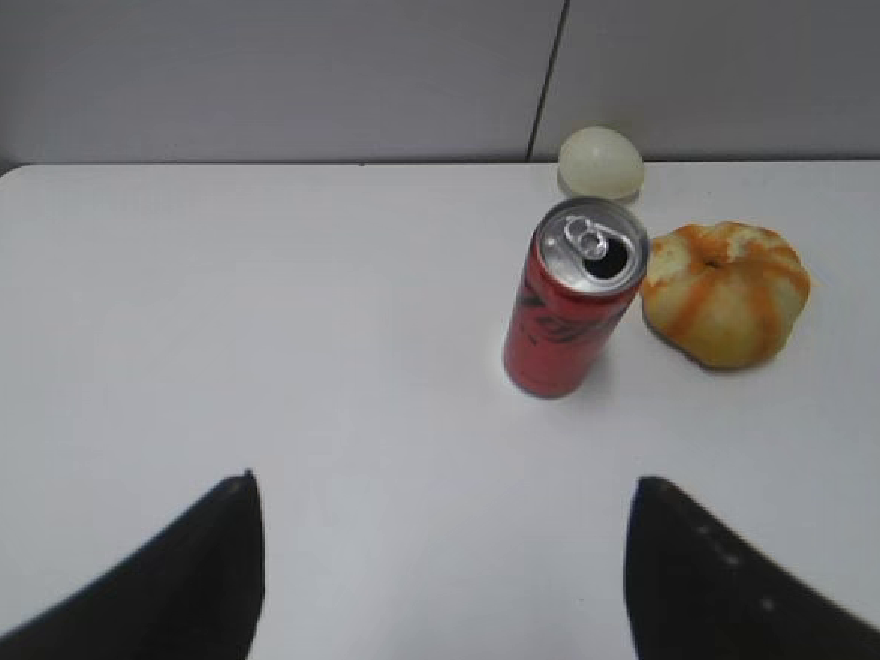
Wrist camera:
Prompt: The distance from the gripper fingertips to the pale egg at pixel (599, 163) is what?
[a] 419 millimeters [b] 258 millimeters [c] 680 millimeters [d] 1105 millimeters
Response: a

